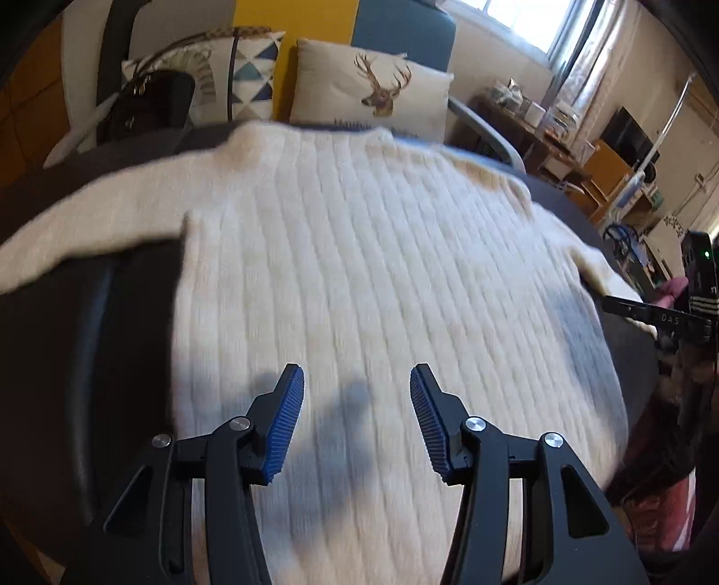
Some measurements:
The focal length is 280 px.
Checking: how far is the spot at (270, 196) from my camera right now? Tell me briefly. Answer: 23.3 centimetres or so.
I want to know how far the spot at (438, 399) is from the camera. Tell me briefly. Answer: It's about 9.3 centimetres away.
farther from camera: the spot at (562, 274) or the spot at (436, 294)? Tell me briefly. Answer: The spot at (562, 274) is farther.
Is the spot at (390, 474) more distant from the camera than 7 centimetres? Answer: yes
